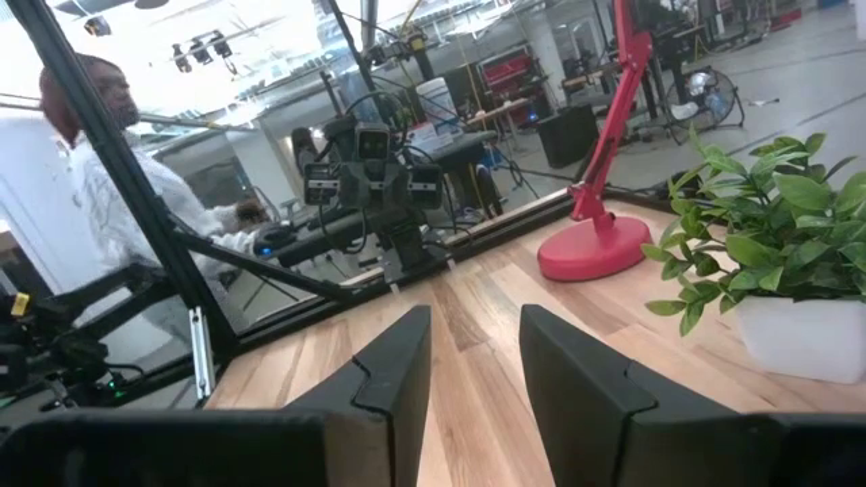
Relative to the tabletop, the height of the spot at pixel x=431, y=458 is 0.000 meters.
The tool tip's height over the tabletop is 0.208 meters.
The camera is 0.260 meters above the tabletop.
